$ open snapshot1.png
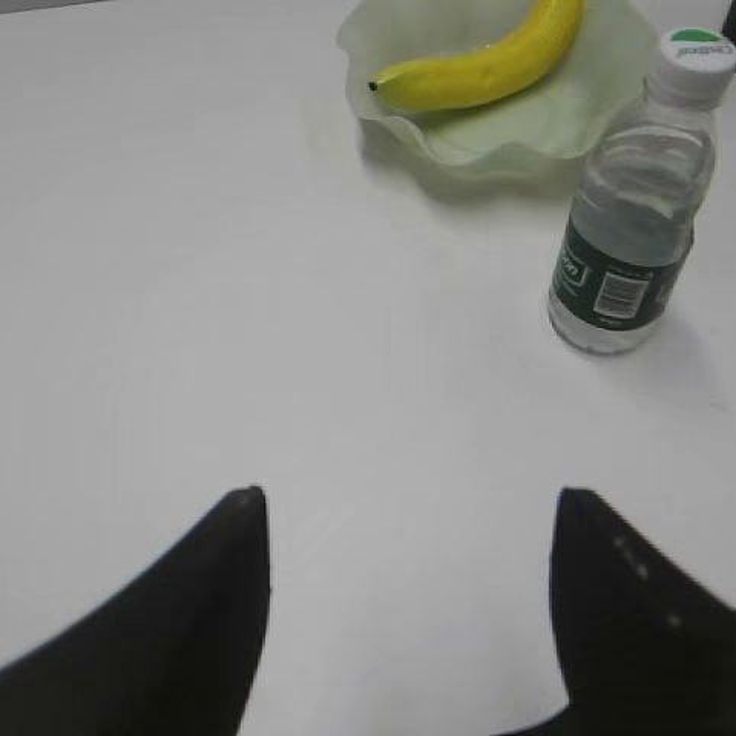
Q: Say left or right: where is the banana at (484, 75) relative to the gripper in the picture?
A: Right.
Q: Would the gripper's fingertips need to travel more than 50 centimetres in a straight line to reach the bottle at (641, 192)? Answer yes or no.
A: No.
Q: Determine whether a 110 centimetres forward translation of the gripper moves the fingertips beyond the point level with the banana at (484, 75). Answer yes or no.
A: Yes.
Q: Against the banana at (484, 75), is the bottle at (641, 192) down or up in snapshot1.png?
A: Down.
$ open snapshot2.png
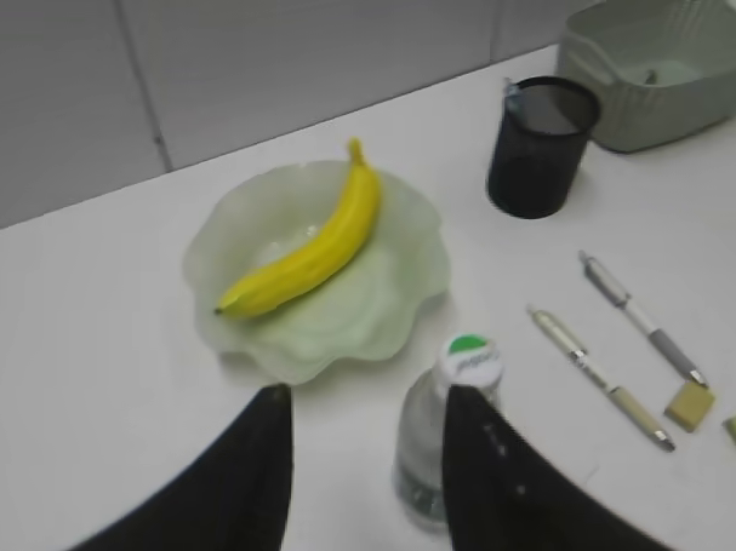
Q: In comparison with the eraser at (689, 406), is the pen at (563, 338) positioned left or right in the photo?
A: Left.
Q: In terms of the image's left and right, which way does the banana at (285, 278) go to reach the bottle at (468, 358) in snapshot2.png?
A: Right.
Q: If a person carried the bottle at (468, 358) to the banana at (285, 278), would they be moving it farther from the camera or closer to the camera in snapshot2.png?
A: Farther.
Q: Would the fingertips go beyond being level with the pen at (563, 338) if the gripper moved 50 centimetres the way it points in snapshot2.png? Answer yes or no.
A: Yes.
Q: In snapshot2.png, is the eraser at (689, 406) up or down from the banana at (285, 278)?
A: Down.
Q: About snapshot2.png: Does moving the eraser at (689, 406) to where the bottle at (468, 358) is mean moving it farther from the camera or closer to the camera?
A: Closer.
